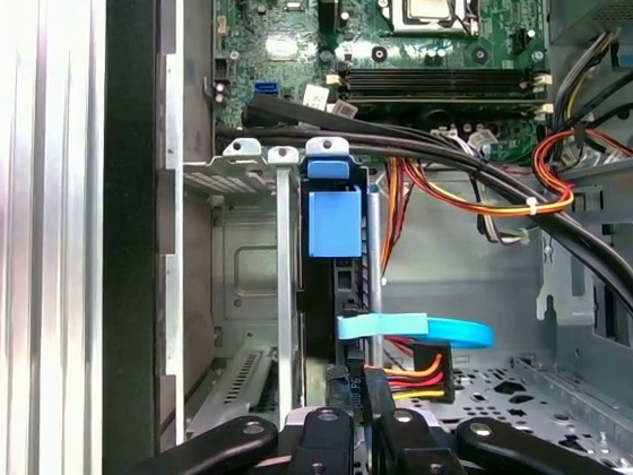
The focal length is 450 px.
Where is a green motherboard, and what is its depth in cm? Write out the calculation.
Pixel: (270, 40)
Edges: (215, 28), (543, 28)
Size in the image = 543 - 215 = 328 px
Physical size: about 24.4 cm
Distance = focal length * physical size / size in the image = 450 * 24.4 / 328 = 33.5 cm
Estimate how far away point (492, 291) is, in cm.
33.7
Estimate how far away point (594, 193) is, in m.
0.280
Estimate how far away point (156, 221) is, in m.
0.162
